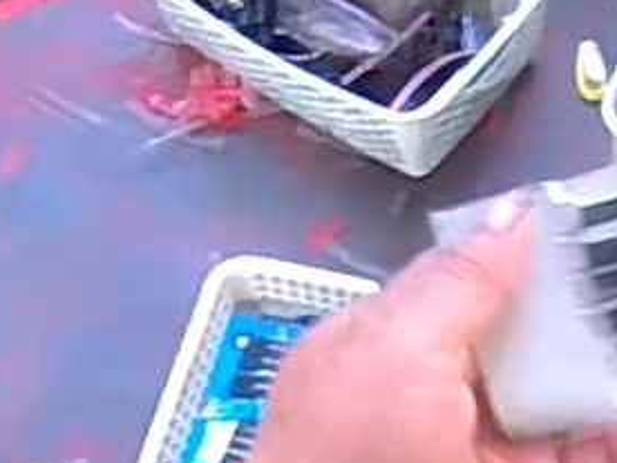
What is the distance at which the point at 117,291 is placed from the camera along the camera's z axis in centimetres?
94.3

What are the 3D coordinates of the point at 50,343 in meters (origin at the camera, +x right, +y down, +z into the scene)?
(-0.184, 0.081, 0.928)

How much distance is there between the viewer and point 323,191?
96.0cm

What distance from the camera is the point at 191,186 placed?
965mm

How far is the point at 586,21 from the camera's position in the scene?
0.986 meters

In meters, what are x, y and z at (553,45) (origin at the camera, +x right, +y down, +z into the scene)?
(0.191, -0.145, 0.979)

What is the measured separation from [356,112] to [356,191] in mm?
103

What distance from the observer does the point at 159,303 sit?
37.02 inches

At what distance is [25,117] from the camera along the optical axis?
3.284 feet

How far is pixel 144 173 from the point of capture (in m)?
0.970

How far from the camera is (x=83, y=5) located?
1.047m

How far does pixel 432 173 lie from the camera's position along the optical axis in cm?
93.2

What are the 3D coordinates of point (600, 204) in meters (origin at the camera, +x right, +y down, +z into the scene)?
(0.077, -0.007, 0.328)
